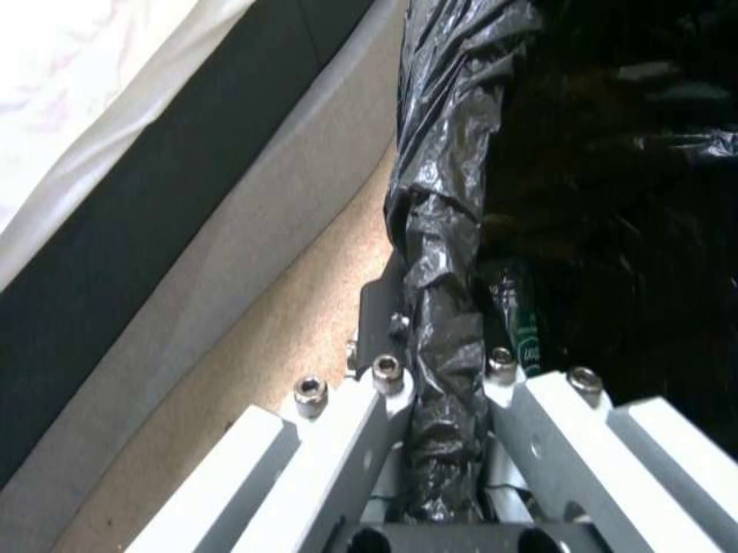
The z-distance from the camera to the spot at x=263, y=374 is 56 cm.
The z-distance from the camera to the spot at x=96, y=38 is 32 cm.
The z-distance from the camera to the spot at x=177, y=378 is 60 cm.
